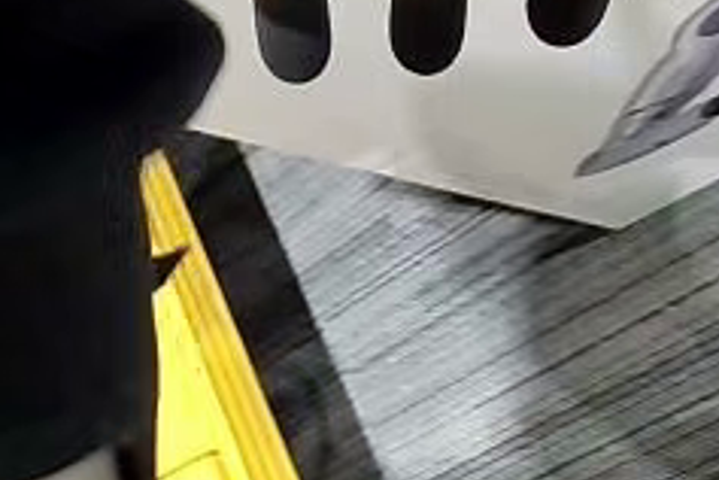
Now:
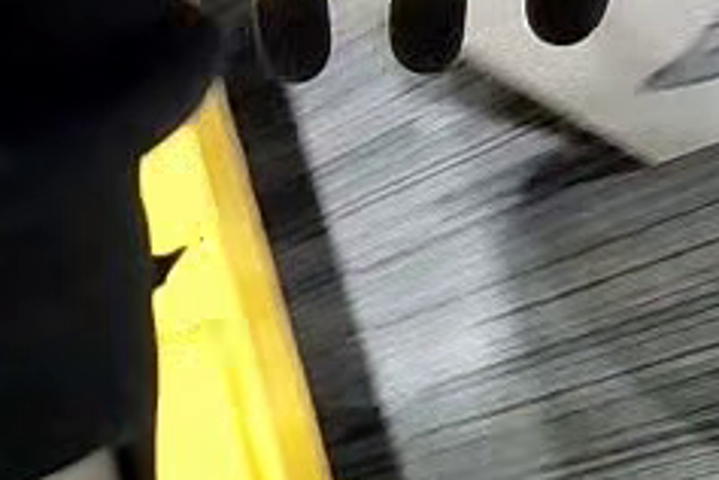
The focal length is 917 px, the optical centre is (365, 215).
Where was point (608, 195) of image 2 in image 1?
[580, 264]
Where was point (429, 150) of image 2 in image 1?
[404, 243]
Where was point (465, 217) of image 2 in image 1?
[448, 303]
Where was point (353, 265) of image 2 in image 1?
[346, 366]
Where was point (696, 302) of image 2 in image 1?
[681, 357]
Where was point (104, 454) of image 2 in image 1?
on the gripper
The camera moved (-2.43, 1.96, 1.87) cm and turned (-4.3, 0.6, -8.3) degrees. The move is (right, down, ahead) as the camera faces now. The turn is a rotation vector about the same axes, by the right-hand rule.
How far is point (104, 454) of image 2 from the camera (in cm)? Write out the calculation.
In image 1: it moves with the camera, so can't triangulate
Depth by eye ≈ 6.5 cm
